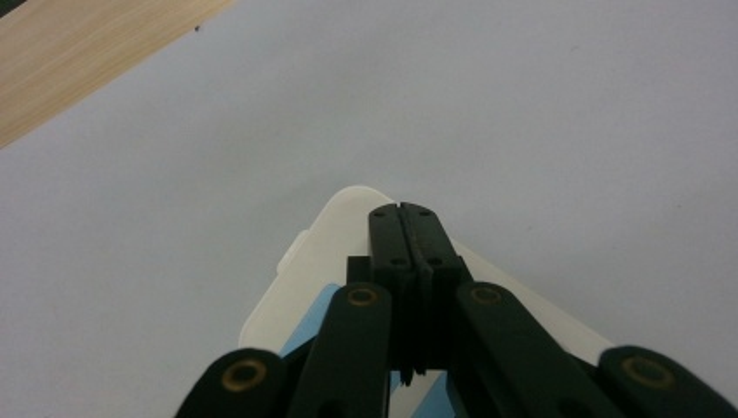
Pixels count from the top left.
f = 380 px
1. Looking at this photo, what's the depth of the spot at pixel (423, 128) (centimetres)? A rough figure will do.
Roughly 15 cm from the viewpoint.
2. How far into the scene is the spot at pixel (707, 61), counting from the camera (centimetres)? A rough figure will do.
Close to 14 cm.
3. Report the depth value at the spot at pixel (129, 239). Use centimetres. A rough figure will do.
About 16 cm from the camera.
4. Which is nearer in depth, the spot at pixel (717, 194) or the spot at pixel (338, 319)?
the spot at pixel (338, 319)
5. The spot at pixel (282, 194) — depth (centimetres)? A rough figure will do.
I'd estimate 16 cm.
